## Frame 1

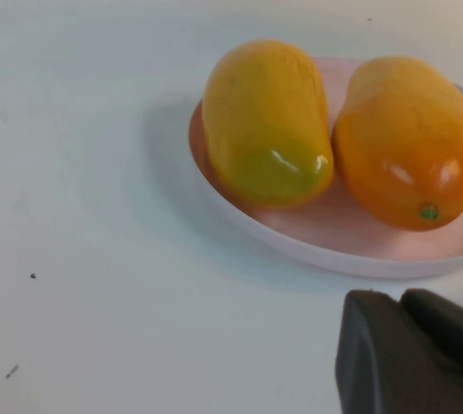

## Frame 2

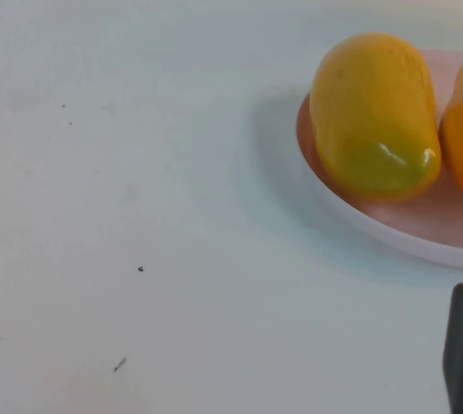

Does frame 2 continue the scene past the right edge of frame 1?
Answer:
no
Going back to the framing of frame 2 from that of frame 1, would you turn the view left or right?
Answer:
left
